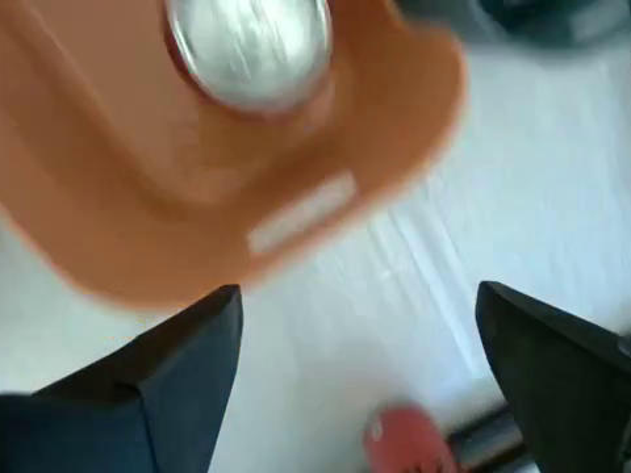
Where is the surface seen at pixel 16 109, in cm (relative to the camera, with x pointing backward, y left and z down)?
(-20.3, 14.1, -6.0)

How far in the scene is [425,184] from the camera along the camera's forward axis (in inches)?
12.15

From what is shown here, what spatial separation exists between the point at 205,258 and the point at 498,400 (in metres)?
0.302

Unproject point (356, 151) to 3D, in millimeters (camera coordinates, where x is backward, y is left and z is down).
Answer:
(-248, -24, -49)

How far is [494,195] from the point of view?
0.320 meters

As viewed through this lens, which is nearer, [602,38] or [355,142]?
[602,38]

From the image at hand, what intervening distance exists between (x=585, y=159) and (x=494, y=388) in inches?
8.09

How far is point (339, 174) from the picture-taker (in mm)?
244

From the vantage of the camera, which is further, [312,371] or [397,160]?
[312,371]

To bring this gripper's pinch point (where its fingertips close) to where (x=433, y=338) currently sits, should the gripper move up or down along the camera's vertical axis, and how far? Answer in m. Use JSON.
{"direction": "down", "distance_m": 0.064}

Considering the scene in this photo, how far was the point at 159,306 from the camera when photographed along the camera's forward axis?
183 millimetres

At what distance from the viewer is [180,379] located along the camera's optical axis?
0.226ft

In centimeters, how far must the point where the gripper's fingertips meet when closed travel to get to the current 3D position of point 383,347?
24.6

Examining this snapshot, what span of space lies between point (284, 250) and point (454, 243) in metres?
0.178

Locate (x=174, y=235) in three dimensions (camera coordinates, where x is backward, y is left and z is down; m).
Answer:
(-0.245, 0.080, 0.000)

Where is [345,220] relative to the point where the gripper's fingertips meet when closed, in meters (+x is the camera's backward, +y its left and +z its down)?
(-0.076, 0.000, -0.026)

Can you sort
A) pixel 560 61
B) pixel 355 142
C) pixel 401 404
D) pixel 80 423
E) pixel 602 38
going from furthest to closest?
pixel 401 404 > pixel 560 61 > pixel 355 142 > pixel 602 38 > pixel 80 423

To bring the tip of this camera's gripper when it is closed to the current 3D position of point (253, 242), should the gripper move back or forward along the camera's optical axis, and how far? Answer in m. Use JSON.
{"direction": "forward", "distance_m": 0.113}

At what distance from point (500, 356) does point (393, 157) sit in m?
0.125

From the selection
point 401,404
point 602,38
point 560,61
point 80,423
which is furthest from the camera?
point 401,404

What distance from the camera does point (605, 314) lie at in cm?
37.0

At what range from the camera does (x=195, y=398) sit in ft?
0.248

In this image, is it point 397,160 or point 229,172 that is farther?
point 229,172

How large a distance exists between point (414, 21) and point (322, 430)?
0.307m

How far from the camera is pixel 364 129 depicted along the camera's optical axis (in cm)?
25.5

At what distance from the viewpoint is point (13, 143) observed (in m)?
0.185

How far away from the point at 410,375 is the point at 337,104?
0.735 ft
